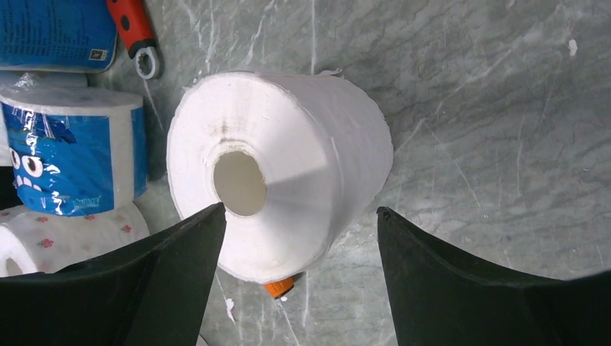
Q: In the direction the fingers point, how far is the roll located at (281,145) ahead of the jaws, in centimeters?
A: 1.9 centimeters.
